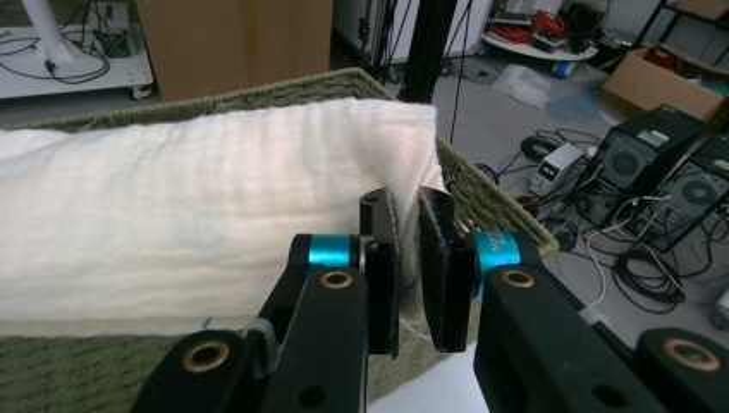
Need depth of the towel near (x=196, y=224) from the camera. Measure in inches.
4.8
Tell me how far into the scene the basket near (x=482, y=184) sits, measured from the camera. Measure in inches.
10.9
How much more distant than point (x=300, y=28) is point (x=499, y=126) in inches?
11.2
quick check: point (x=542, y=305) or point (x=518, y=107) closer to cam?
point (x=542, y=305)
